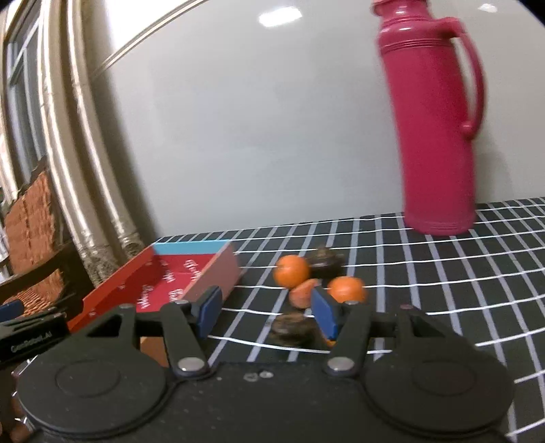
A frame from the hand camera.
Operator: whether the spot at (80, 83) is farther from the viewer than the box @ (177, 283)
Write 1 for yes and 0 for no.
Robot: 1
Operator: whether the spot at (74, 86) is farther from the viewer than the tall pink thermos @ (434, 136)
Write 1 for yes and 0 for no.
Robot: 1
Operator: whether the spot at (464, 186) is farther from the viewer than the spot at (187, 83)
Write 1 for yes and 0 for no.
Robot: 0
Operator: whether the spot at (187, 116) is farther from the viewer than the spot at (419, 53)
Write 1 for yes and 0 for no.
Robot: 1
